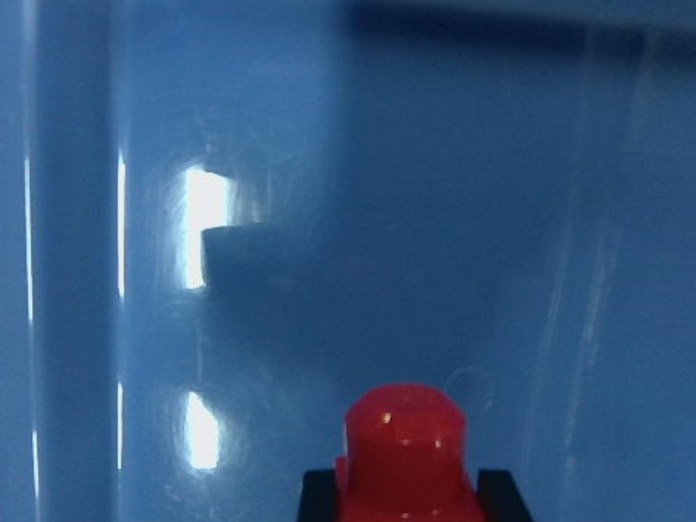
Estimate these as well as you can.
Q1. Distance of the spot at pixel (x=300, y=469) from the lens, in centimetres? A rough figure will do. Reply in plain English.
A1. The camera sees the spot at pixel (x=300, y=469) at a depth of 19 cm.

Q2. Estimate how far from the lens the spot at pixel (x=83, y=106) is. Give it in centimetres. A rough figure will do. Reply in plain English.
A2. The camera is separated from the spot at pixel (x=83, y=106) by 16 cm.

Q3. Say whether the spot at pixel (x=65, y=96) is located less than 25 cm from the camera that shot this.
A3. yes

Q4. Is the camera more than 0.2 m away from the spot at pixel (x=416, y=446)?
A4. no

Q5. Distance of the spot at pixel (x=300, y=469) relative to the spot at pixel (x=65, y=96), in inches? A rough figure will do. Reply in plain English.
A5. In the real scene, the spot at pixel (x=65, y=96) and the spot at pixel (x=300, y=469) are separated by 5 in, point to point.

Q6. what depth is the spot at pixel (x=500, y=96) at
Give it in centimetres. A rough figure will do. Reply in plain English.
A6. Looking through the camera, the spot at pixel (x=500, y=96) is about 17 cm away.

